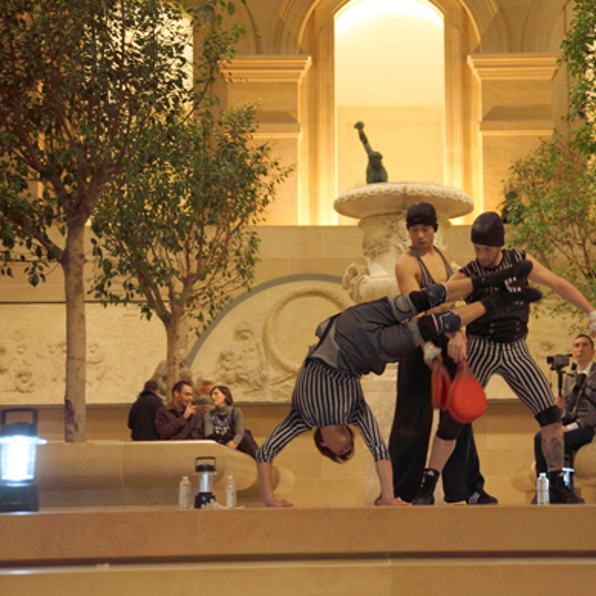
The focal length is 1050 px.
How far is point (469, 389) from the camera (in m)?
5.371
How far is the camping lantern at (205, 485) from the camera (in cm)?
732.4
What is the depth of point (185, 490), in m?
7.133
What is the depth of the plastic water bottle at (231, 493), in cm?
694.9
